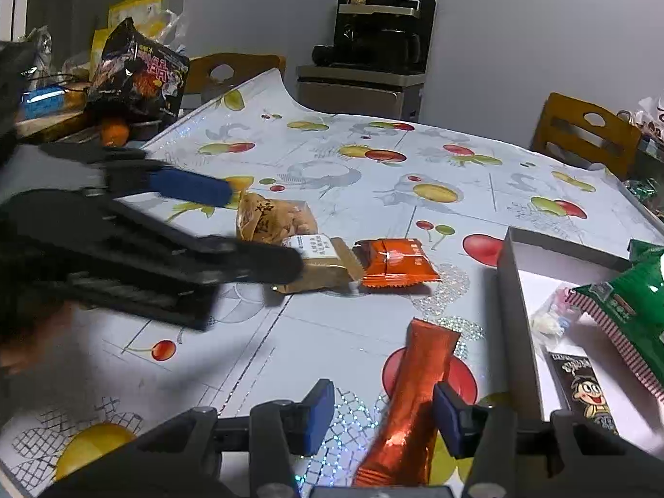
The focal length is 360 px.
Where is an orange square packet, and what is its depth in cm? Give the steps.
Position in the image: (397, 262)
Edges: (363, 266), (429, 259)
Apparent size = √((429 - 363)² + (266 - 259)²) = 66 px
Real size ≈ 4.8 cm
Depth = focal length × real size / apparent size = 360 × 4.8 / 66 = 26.2 cm
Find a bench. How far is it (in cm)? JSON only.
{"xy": [353, 197], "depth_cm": 37.5}
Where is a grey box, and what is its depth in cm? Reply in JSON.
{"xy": [515, 289], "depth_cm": 22.3}
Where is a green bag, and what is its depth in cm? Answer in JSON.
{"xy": [657, 308], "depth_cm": 17.9}
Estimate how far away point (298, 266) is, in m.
0.152
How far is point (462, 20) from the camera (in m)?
1.065
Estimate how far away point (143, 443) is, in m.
0.064
